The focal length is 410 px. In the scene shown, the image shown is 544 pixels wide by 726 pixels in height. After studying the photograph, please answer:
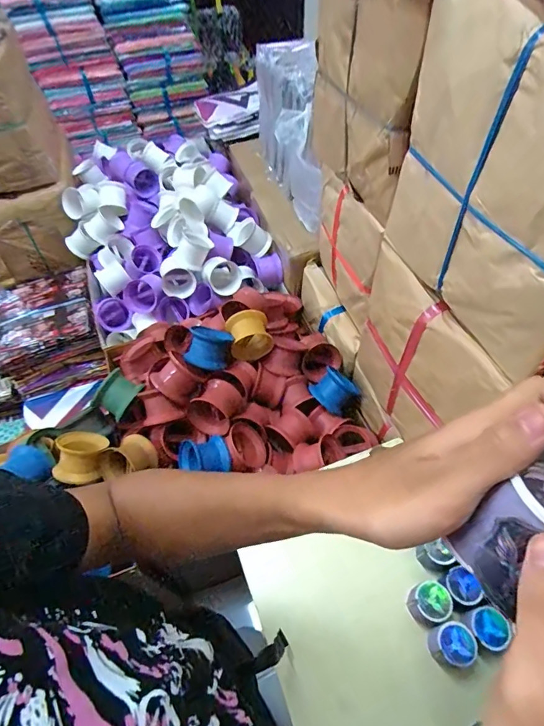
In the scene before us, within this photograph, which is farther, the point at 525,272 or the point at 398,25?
the point at 398,25

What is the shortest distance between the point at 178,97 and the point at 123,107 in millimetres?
322

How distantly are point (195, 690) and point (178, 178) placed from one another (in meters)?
1.54

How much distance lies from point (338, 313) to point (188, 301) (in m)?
0.48

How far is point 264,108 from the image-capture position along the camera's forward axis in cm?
142.3

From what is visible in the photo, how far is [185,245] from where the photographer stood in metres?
1.20

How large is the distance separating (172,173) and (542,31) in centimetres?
131.6

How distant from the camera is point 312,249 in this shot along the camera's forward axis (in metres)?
1.20

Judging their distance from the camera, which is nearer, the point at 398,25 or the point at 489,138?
the point at 489,138

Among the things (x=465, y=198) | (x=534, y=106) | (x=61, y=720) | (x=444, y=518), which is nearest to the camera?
(x=444, y=518)

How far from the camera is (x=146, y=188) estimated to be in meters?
1.60

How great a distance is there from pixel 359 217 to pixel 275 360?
40.1cm

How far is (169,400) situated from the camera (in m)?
0.94

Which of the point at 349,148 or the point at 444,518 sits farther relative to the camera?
the point at 349,148

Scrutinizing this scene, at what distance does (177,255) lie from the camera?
1.22 meters

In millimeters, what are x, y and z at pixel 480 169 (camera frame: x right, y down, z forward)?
(241, -224, 469)

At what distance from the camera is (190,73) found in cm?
238.1

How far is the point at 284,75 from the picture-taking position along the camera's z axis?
1.22 metres

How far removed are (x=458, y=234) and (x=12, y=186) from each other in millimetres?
1585

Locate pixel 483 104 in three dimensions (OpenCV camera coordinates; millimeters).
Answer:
(231, -282, 443)

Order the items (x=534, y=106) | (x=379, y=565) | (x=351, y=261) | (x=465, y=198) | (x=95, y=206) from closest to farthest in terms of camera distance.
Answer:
(x=534, y=106) < (x=465, y=198) < (x=379, y=565) < (x=351, y=261) < (x=95, y=206)

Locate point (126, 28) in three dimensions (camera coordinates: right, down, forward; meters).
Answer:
(-0.771, -1.775, 2.157)

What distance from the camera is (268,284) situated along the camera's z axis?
1.40 meters
